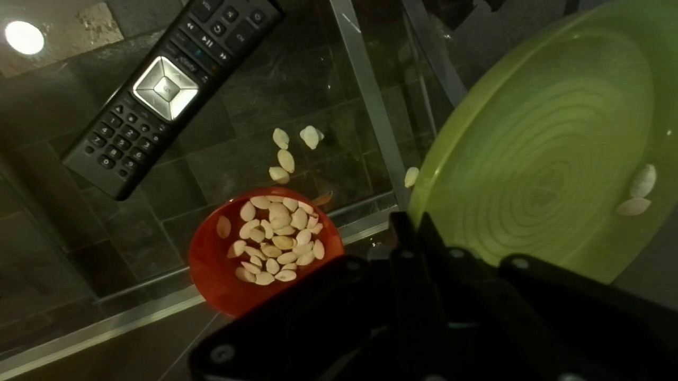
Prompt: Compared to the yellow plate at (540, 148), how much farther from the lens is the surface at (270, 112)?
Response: Approx. 33.4 in.

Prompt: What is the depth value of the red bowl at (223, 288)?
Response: Approx. 13.1 in.

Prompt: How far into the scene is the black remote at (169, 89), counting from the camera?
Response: Approx. 10.5 in.

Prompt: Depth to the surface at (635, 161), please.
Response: Approx. 8.3 in.

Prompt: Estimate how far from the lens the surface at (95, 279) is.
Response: Approx. 45.1 in.

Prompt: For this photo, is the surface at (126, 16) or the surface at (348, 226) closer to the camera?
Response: The surface at (126, 16).

